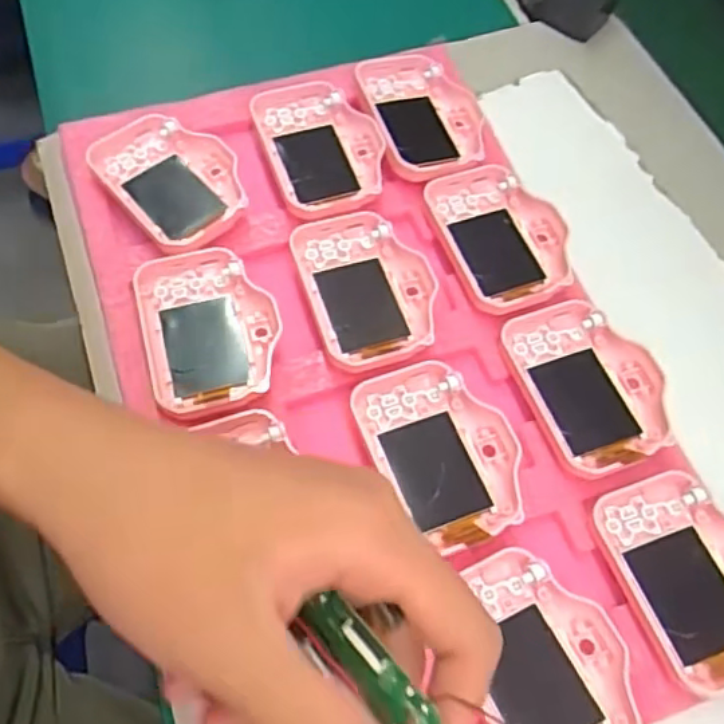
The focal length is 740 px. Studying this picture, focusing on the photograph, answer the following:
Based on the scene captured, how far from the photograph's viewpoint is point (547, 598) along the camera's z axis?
302 millimetres

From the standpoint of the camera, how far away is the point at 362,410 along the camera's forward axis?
337mm

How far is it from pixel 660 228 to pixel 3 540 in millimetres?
438

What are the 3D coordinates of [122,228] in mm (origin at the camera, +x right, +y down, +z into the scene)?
(-123, -68, 382)

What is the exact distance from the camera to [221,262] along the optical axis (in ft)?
1.20

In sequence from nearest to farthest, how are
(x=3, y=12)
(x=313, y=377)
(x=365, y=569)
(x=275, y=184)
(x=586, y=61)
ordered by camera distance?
(x=365, y=569) → (x=313, y=377) → (x=275, y=184) → (x=586, y=61) → (x=3, y=12)

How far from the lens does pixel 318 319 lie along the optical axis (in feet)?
1.19

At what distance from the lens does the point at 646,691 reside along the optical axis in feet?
0.96

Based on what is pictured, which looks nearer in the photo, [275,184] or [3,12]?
[275,184]

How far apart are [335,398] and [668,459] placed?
0.493ft

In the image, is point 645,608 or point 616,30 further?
point 616,30

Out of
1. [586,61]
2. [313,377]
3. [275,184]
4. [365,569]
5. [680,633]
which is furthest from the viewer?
[586,61]

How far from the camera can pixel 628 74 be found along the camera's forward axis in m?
0.49

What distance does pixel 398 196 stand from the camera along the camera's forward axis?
1.317 feet

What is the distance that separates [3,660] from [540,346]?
336 millimetres

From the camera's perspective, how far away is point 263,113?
1.346 ft

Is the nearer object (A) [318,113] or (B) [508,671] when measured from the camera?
(B) [508,671]

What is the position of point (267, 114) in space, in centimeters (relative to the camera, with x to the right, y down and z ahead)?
(-5.2, -13.7, 41.4)

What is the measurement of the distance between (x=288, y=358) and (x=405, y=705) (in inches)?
7.13

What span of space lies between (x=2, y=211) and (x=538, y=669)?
1.23 meters

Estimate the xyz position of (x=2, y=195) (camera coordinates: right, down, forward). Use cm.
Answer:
(-59.8, -27.7, 123.8)

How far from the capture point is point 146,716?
45.1cm
